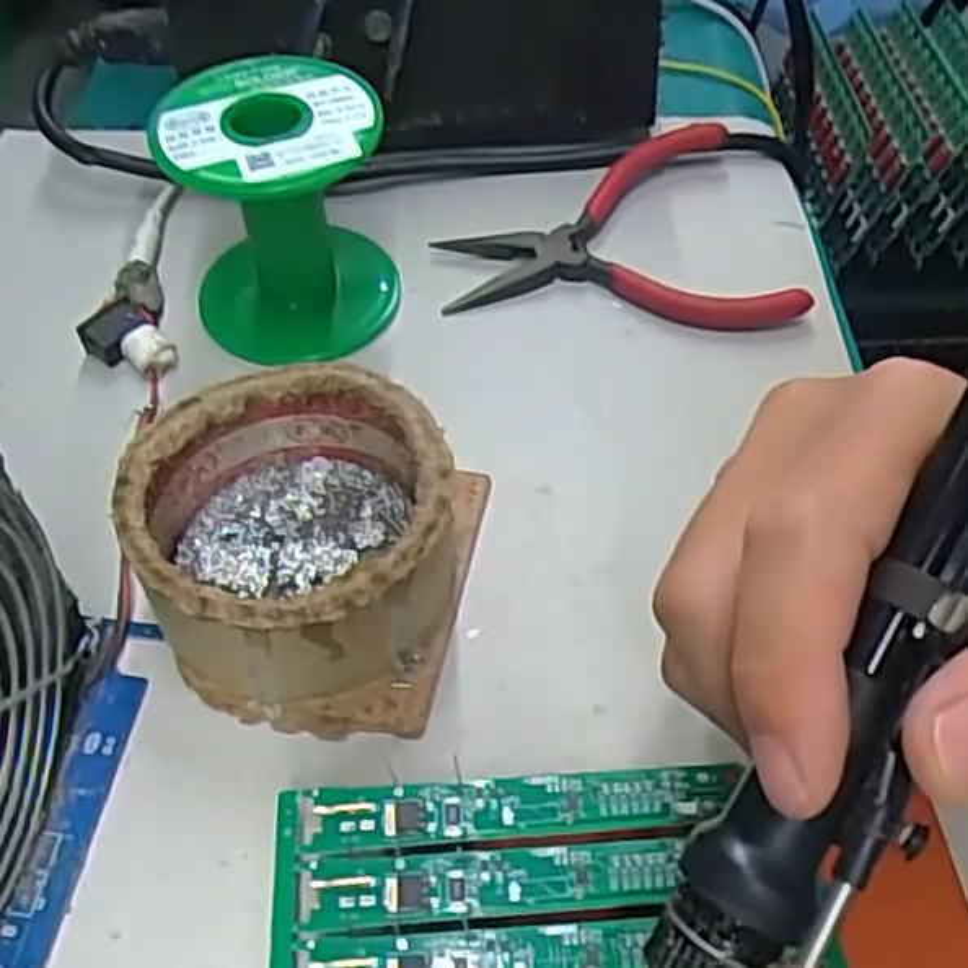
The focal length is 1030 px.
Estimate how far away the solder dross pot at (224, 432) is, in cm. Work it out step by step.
Edge pixels: (112, 507), (487, 507)
Actual size ≈ 10.0 cm
Apparent size = 487 - 112 = 375 px
Distance = focal length × actual size / apparent size = 1030 × 10.0 / 375 = 27.5 cm
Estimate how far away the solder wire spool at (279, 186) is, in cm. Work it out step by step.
Edge pixels: (273, 55), (273, 364)
Actual size ≈ 10.1 cm
Apparent size = 364 - 55 = 309 px
Distance = focal length × actual size / apparent size = 1030 × 10.1 / 309 = 33.7 cm
